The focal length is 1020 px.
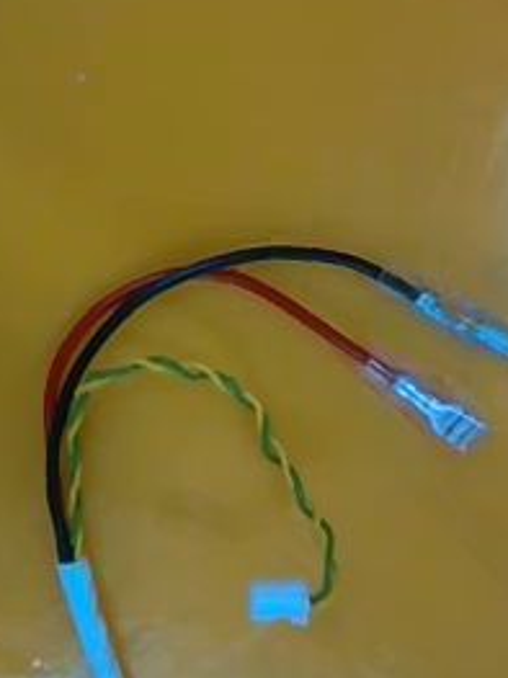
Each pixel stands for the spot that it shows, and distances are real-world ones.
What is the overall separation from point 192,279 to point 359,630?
0.064 meters

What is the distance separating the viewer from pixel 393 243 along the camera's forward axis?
14.7 centimetres

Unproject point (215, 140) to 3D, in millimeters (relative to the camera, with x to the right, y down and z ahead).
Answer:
(-5, -27, 140)

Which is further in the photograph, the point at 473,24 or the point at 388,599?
the point at 388,599

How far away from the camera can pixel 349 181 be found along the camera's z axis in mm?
143

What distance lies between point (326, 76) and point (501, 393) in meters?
0.054

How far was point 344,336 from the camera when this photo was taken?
0.150 m

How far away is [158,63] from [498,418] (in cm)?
7.2

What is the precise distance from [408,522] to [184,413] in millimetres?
39

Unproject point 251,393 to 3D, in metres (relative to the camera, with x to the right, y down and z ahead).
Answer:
(-0.001, 0.008, 0.152)

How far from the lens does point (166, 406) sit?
15.2 centimetres

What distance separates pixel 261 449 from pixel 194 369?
0.054 feet

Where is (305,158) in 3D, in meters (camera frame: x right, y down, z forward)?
(0.007, -0.025, 0.142)

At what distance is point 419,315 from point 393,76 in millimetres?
34

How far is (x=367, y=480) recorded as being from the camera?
0.158 metres

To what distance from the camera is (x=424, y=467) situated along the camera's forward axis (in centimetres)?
15.8

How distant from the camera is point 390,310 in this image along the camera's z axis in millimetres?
149

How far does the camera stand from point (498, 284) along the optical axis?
0.490ft

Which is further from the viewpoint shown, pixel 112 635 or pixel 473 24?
pixel 112 635

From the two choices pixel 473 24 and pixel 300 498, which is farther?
pixel 300 498

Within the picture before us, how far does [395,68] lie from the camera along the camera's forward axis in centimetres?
13.9
